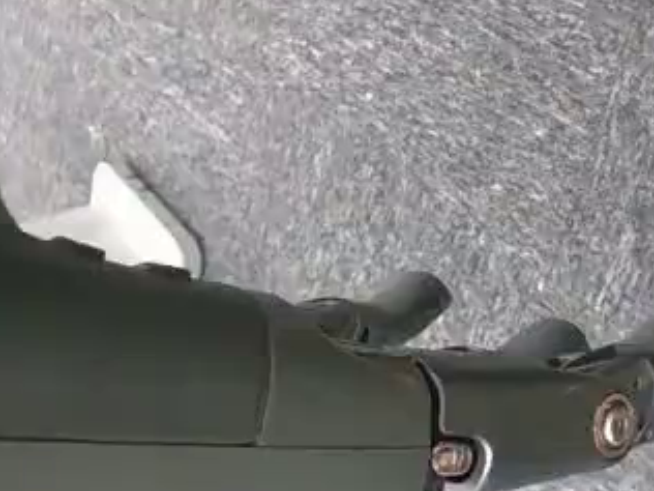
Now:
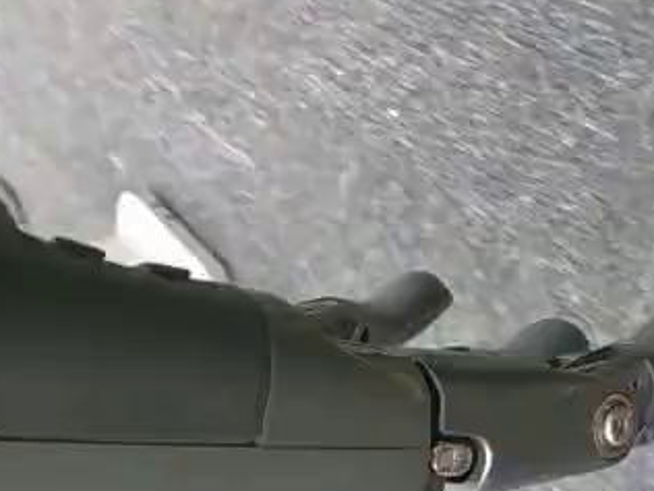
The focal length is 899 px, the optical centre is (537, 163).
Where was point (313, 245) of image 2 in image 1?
[285, 223]
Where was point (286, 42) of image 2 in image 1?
[265, 20]
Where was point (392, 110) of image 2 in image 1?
[368, 93]
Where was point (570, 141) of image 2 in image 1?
[542, 133]
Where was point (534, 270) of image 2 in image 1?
[502, 258]
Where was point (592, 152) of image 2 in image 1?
[564, 144]
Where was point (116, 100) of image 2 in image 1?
[94, 69]
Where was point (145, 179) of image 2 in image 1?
[121, 150]
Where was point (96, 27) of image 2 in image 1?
out of view
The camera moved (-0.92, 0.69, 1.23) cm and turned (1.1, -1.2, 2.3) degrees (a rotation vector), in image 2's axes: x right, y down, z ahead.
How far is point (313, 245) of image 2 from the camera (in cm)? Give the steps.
Same point in image 1: (285, 223)
Lens distortion: small
Corrected for the turn = (285, 223) rotated by (-1.1, 1.2, -2.3) degrees = (308, 250)
Disparity in x = 308 − 313 = -5 px, too small to triangulate
Estimated depth ≈ 107.4 cm
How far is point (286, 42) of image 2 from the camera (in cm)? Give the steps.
Same point in image 1: (265, 20)
Lens distortion: small
Corrected for the turn = (265, 20) rotated by (-1.1, 1.2, -2.3) degrees = (281, 49)
Disparity in y = 49 − 42 = 7 px, too small to triangulate
Estimated depth ≈ 106.6 cm
